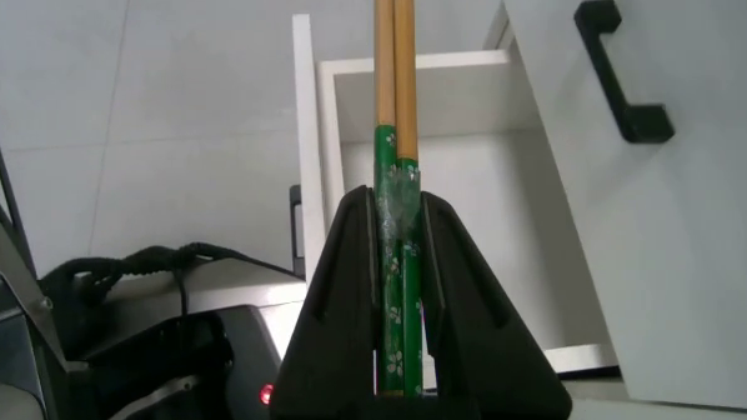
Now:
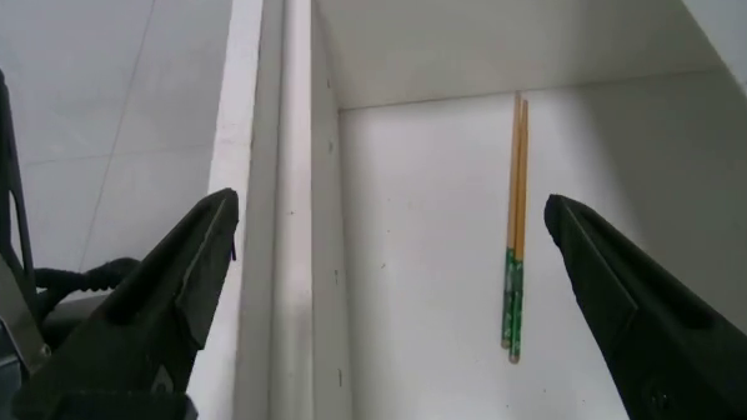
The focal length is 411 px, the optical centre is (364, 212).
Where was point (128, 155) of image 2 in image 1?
[126, 143]
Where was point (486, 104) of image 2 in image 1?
[444, 139]
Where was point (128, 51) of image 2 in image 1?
[112, 38]
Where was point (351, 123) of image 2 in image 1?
[347, 152]
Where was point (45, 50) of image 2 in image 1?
[25, 33]
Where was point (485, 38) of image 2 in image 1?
[443, 103]
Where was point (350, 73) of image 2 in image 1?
[348, 122]
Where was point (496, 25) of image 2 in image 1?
[451, 97]
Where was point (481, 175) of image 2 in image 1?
[439, 194]
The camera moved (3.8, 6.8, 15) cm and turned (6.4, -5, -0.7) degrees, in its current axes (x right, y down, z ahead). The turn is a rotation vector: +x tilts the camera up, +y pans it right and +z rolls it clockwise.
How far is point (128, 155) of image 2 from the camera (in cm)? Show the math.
Same point in image 1: (126, 143)
Lens distortion: small
Corrected for the turn = (126, 143) rotated by (-6.4, 5, 0.7) degrees = (175, 189)
Disparity in x = 175 − 128 = 47 px
Pixels from centre = 175 − 364 = -189 px
Depth = (focal length × move right − pixels from centre × move ahead) ÷ disparity = (411 × 3.8 − (-189) × 15) ÷ 47 = (1561.8 − (-2835)) ÷ 47 = 4396.8 ÷ 47 = 93.5 cm
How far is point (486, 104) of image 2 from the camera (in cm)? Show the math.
Same point in image 1: (444, 139)
Lens distortion: small
Corrected for the turn = (444, 139) rotated by (-6.4, 5, 0.7) degrees = (481, 186)
Disparity in y = 186 − 104 = 82 px
Pixels from centre = 186 − 212 = -26 px
Depth = (focal length × move down − pixels from centre × move ahead) ÷ disparity = (411 × 6.8 − (-26) × 15) ÷ 82 = (2794.8 − (-390)) ÷ 82 = 3184.8 ÷ 82 = 38.8 cm
